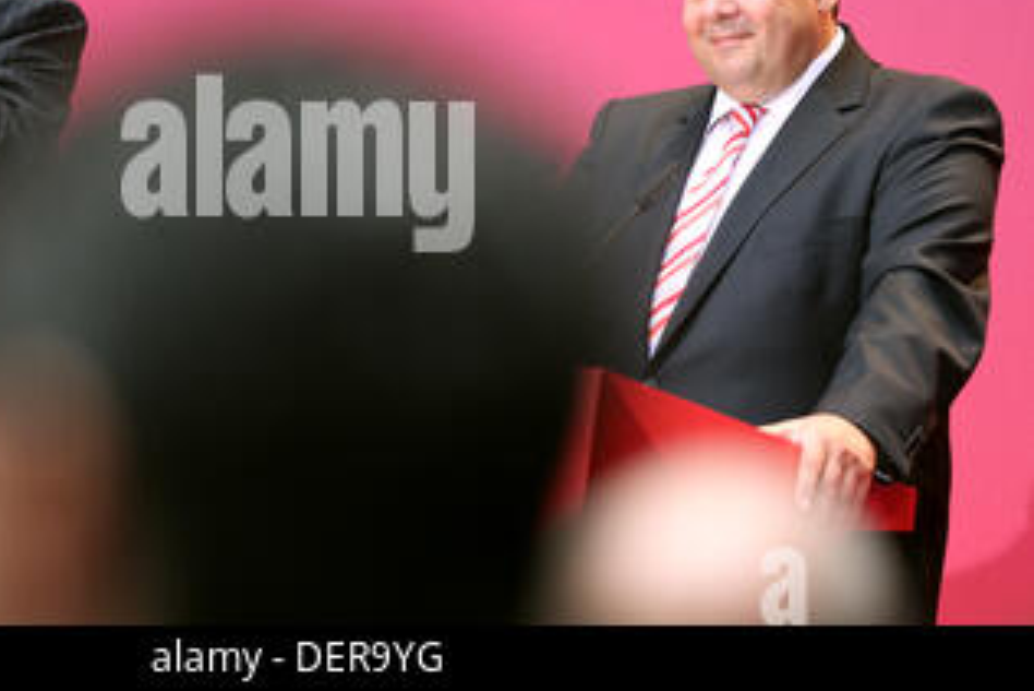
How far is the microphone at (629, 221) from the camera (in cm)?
977.0
